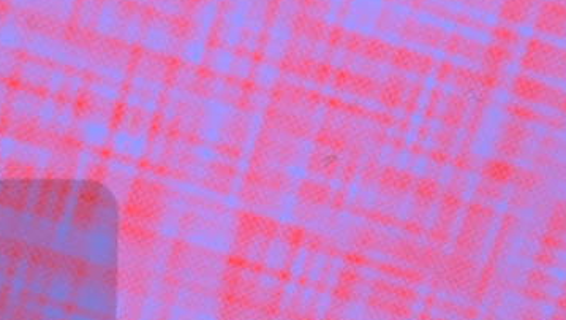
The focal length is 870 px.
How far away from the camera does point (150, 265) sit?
16.6cm

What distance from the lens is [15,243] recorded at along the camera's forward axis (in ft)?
0.53

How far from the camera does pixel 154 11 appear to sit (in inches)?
6.36

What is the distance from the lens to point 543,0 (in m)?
0.17

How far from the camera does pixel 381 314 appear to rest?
0.17 m

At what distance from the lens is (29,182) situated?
16.1 cm
